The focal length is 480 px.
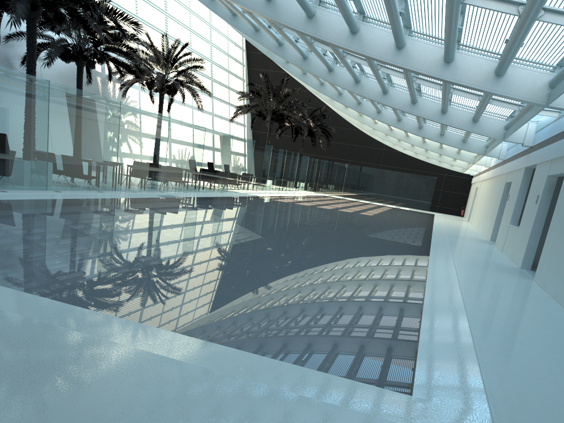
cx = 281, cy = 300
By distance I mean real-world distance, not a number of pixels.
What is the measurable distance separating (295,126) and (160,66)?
1955cm

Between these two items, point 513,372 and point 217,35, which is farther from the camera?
point 217,35

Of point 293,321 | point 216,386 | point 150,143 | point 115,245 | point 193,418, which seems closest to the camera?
point 193,418

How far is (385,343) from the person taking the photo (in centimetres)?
476

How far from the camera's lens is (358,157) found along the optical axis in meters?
39.6

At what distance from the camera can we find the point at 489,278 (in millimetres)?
9606

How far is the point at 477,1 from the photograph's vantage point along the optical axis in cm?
623

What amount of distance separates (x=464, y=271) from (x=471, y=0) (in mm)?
5162

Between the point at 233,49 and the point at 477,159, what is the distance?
23.3m

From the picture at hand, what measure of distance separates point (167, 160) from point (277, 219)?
551 centimetres

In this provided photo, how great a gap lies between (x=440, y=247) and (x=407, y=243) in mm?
998

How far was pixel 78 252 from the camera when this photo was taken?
6.50 metres

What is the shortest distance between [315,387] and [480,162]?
25.7 metres

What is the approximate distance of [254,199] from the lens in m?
21.8

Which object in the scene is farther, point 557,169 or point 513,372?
point 557,169

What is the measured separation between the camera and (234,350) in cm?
399

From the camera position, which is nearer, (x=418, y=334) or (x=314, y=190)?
(x=418, y=334)

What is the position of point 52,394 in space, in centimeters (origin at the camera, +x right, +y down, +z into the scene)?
(-133, 55, 279)

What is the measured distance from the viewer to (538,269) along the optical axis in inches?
396

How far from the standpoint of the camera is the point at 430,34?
29.8ft

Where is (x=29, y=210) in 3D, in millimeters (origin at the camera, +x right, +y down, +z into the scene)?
(-4839, -1728, 9201)

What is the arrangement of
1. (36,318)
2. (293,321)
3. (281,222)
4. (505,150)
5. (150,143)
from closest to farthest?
1. (36,318)
2. (293,321)
3. (281,222)
4. (150,143)
5. (505,150)

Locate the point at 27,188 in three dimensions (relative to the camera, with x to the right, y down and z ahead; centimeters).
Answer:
(-625, -277, 1179)
